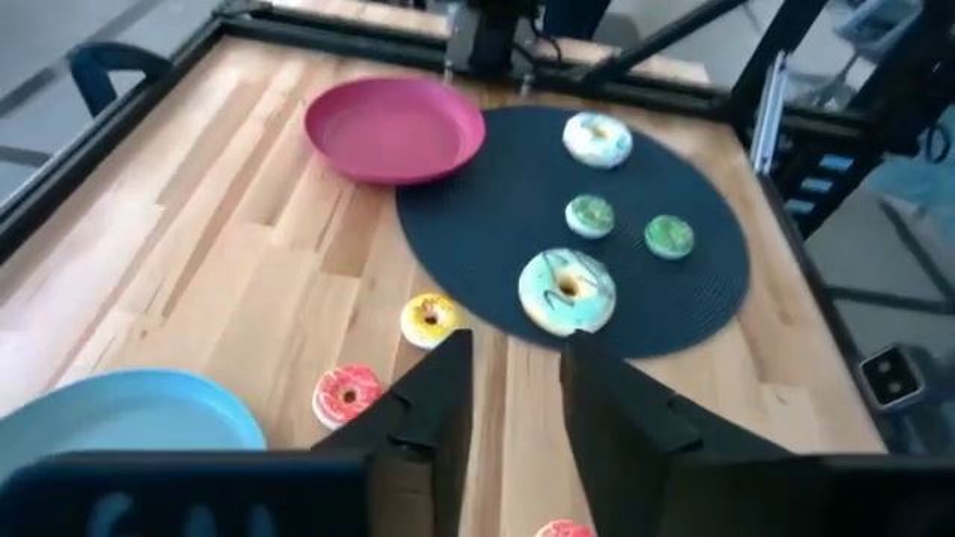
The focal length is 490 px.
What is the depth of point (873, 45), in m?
2.354
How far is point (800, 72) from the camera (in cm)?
277.3
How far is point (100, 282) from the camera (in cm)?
38.1
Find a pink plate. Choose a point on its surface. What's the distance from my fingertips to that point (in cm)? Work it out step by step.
Where the fingertips would meet: at (525, 357), depth ≈ 11.0 cm
Pink plate: at (393, 127), depth ≈ 56.9 cm
Ahead = object depth - fingertip depth = 56.9 - 11.0 = 45.9 cm
Right of the fingertips ≈ -11.4 cm
Down from the fingertips ≈ -19.1 cm
Total distance = √(ahead² + right² + down²) = √(45.9² + (-11.4)² + (-19.1)²) = 51.0 cm
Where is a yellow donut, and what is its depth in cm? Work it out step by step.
Position in the image: (429, 313)
Edges: (407, 336), (450, 300)
Span in pixels = √((450 - 407)² + (336 - 300)²) = 56 px
True span ≈ 4.7 cm
Depth = focal length · true span / span in pixels = 490 · 4.7 / 56 = 41.1 cm
